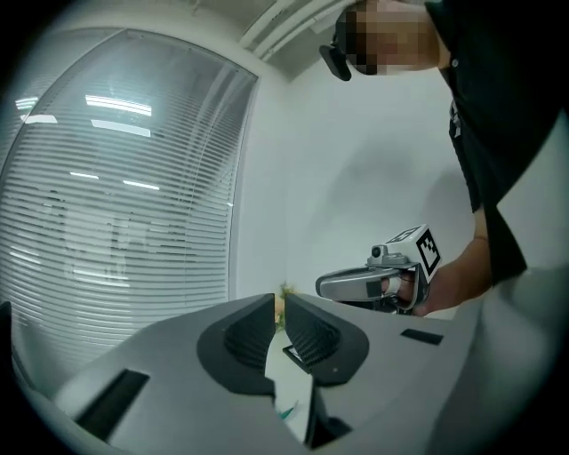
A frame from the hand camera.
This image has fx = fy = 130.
The distance between the camera and the spot at pixel column 231, row 278 comes out to 18.8 inches.
The image puts the spot at pixel column 248, row 265 at a depth of 20.8 inches.
Comparing how far the spot at pixel column 283, row 218 and the spot at pixel column 393, row 287 are from the camera, the farther is the spot at pixel column 283, row 218.
From the lens, the spot at pixel column 243, row 290 is about 19.5 inches away.
The actual distance between the spot at pixel column 393, row 287 and the spot at pixel column 283, row 218 is close to 23.2 inches.
